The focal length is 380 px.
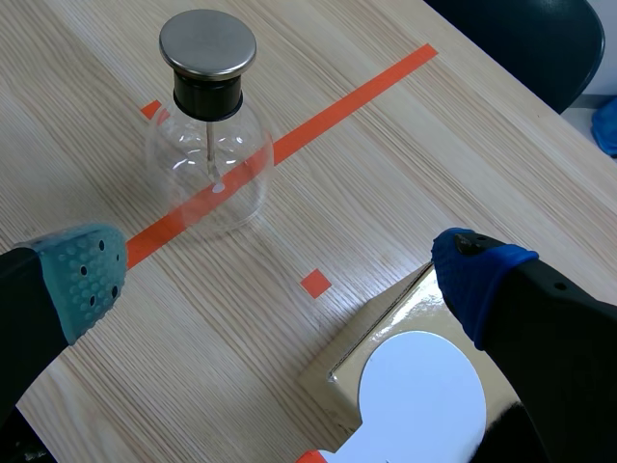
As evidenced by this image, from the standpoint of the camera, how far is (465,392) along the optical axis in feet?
0.651

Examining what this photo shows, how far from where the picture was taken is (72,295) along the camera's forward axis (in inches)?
3.51

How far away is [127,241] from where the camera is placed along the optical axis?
0.296 meters

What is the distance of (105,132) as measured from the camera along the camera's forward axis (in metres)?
0.330

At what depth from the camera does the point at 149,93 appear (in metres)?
0.357

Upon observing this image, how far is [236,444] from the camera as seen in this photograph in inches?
10.14

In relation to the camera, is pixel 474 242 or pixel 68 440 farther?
pixel 68 440

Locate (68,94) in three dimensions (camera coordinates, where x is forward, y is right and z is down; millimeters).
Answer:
(339, -223, -123)

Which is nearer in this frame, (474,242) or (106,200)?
(474,242)

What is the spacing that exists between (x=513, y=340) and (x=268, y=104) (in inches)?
13.61

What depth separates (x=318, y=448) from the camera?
267 mm

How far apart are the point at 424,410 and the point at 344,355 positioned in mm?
48

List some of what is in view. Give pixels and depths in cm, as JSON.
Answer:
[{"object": "thin rod", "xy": [208, 145], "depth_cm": 23.1}]

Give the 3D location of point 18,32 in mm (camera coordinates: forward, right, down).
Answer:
(354, -281, -187)

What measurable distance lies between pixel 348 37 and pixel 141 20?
229 millimetres

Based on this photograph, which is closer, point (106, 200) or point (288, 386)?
point (288, 386)

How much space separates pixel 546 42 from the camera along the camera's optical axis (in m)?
0.467

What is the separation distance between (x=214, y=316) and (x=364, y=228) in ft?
0.497
